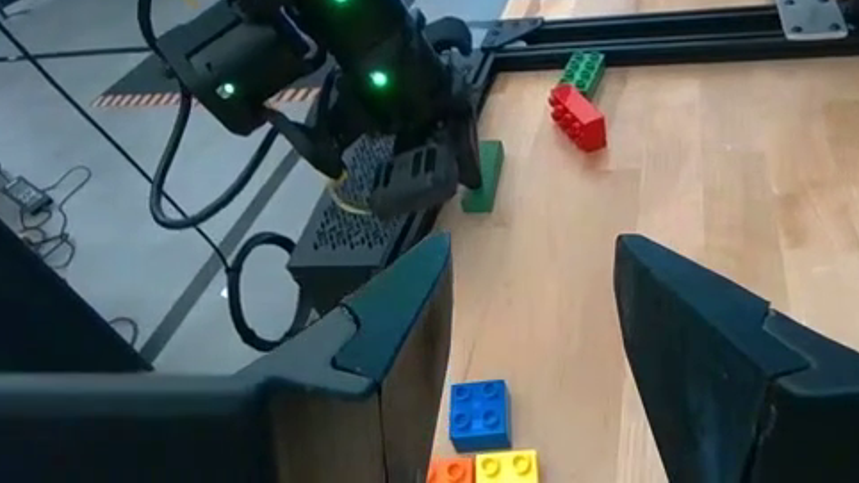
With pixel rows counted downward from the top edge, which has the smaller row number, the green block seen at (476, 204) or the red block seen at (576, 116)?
The red block
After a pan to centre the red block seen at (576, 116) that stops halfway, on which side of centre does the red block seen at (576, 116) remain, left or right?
Right
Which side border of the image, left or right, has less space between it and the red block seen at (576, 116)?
Right
